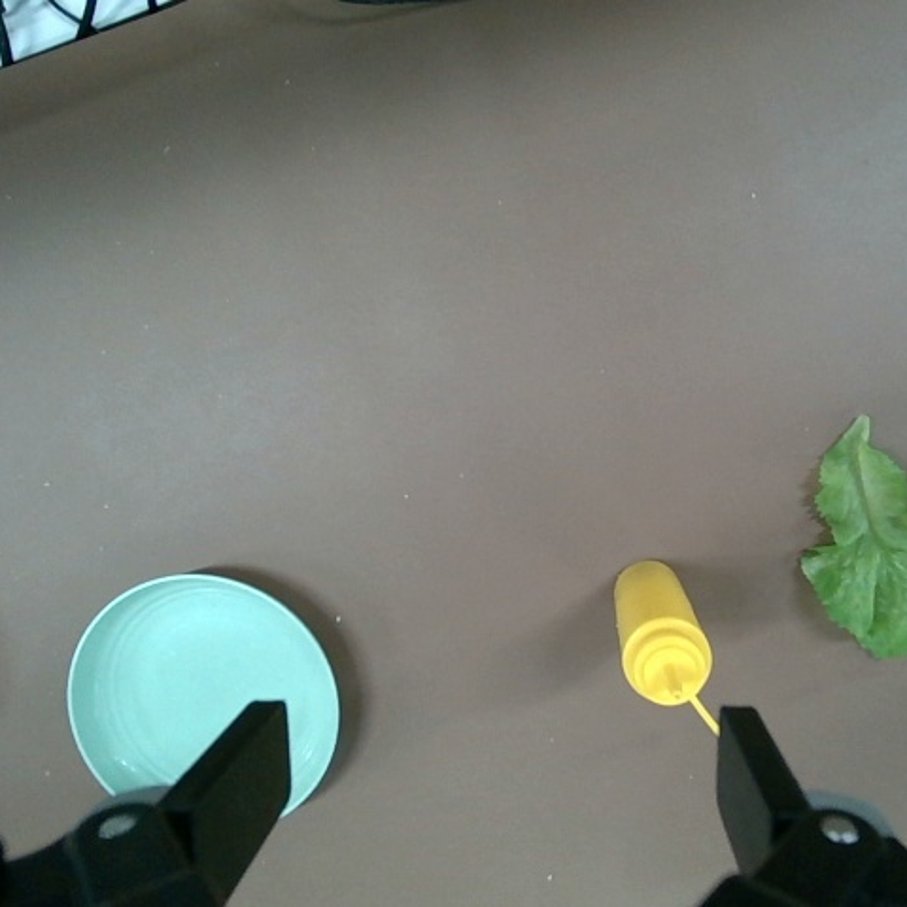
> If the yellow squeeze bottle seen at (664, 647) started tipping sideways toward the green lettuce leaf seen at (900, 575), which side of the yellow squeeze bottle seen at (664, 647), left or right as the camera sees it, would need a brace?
right
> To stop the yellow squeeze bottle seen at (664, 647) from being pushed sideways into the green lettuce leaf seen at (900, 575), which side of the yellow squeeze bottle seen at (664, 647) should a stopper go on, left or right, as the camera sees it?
right
